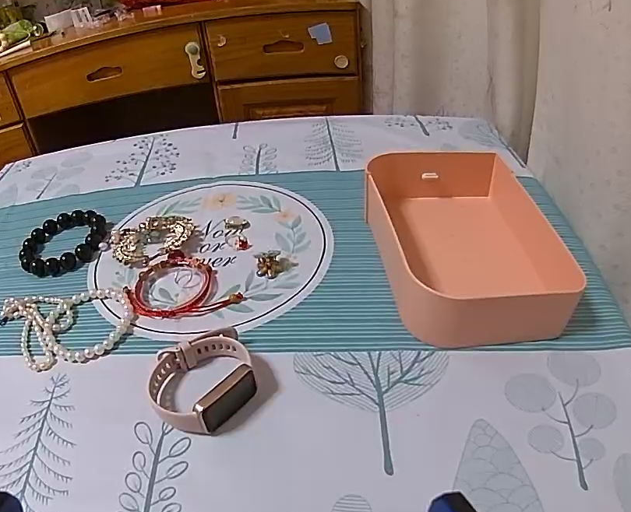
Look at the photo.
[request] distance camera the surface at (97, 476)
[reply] Somewhere near 9.0 in.
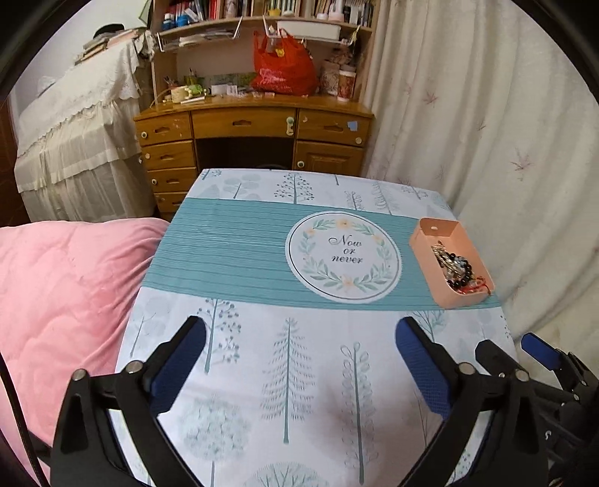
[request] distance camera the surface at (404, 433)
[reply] Somewhere near 7.8 in.
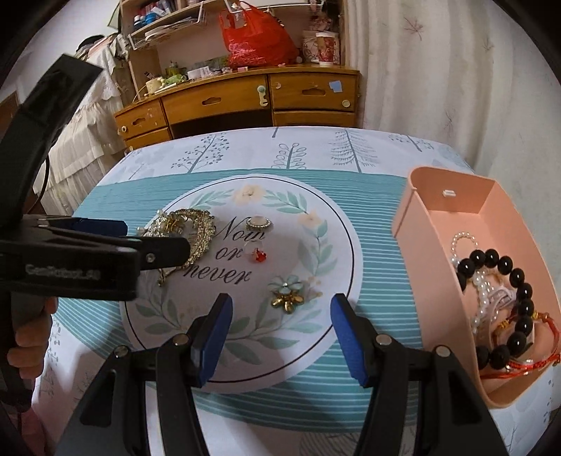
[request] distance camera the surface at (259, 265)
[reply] Somewhere near 5.9 in.
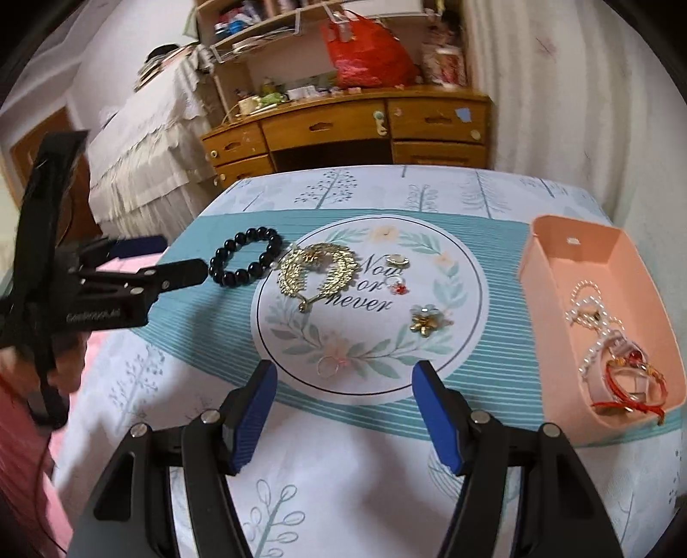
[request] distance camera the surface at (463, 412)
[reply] Somewhere near 3.0 in.
